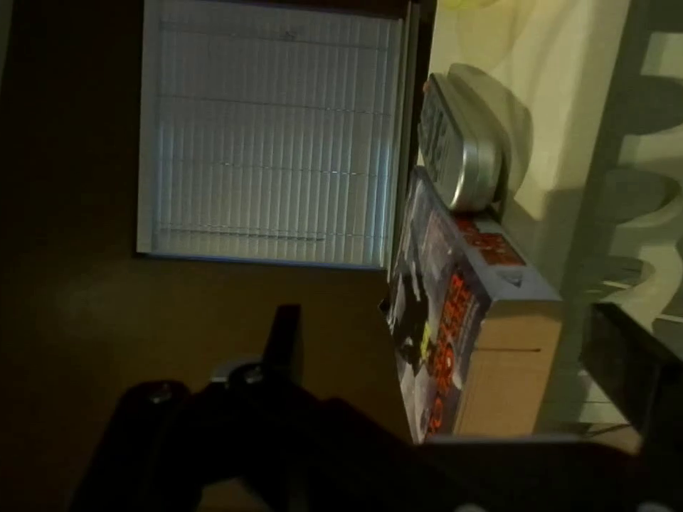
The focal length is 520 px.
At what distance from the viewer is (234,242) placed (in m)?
2.487

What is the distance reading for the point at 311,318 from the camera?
2526 millimetres

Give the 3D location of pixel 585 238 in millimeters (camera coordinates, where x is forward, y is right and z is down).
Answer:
(232, 109, -8)

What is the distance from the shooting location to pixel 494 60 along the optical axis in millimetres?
268

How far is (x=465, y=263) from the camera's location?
8.23 inches

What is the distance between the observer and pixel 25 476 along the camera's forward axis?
246.6 centimetres

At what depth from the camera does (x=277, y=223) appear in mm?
2496

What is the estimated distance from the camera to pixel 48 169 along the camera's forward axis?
2.390 metres

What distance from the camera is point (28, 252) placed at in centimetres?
240.1

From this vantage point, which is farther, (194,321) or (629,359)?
(194,321)

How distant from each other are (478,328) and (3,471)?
9.734 ft

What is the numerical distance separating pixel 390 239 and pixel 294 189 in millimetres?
518

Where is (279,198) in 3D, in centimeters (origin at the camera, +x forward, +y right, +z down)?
(248.9, -29.6, -27.6)

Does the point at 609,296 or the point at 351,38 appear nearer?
the point at 609,296

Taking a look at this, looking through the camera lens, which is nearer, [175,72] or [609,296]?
[609,296]

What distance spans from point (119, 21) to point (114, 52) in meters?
0.139

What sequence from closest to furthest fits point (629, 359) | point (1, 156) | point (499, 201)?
point (629, 359)
point (499, 201)
point (1, 156)

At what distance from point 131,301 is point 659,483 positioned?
2602 mm

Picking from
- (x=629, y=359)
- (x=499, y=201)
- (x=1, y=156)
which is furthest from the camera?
(x=1, y=156)

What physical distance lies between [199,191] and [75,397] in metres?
1.128

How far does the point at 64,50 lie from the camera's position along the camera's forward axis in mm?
2369

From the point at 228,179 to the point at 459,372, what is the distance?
2.377 metres

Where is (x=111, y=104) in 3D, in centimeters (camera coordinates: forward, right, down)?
(240.1, -105.1, -69.1)
